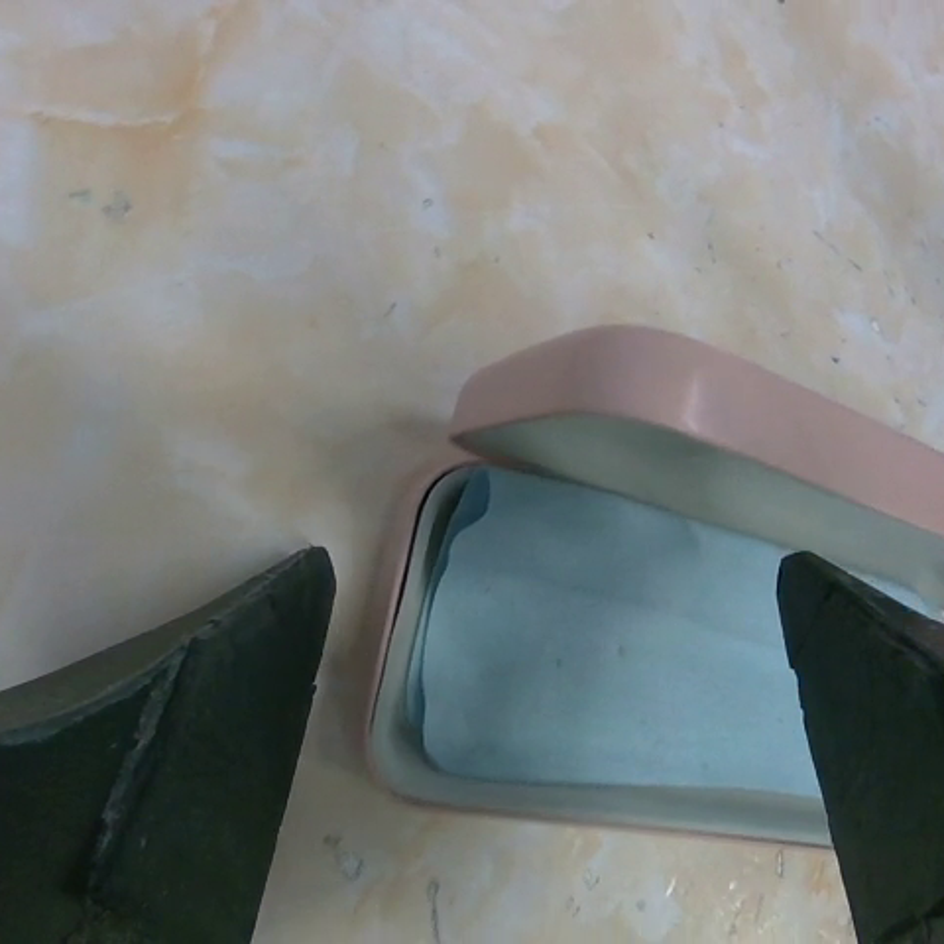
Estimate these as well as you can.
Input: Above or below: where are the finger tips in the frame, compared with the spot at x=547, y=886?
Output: above
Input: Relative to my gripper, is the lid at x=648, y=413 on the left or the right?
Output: right
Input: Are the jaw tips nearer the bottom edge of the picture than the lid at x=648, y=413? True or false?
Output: true
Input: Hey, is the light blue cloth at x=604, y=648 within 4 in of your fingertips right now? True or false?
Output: true
